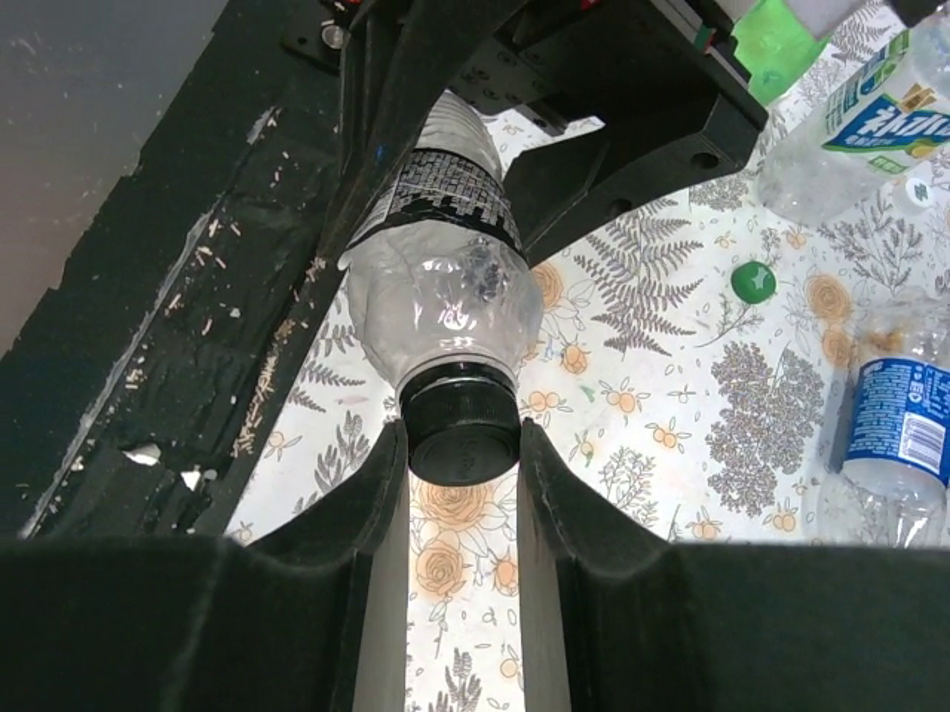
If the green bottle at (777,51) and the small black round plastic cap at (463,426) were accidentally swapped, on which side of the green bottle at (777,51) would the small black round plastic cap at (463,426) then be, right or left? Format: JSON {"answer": "right"}
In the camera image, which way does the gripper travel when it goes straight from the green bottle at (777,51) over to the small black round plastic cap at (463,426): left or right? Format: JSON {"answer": "left"}
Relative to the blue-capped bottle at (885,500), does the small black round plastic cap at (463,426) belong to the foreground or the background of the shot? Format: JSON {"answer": "the foreground"}
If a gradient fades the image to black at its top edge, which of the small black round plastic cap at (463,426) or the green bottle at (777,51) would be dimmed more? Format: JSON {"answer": "the green bottle"}
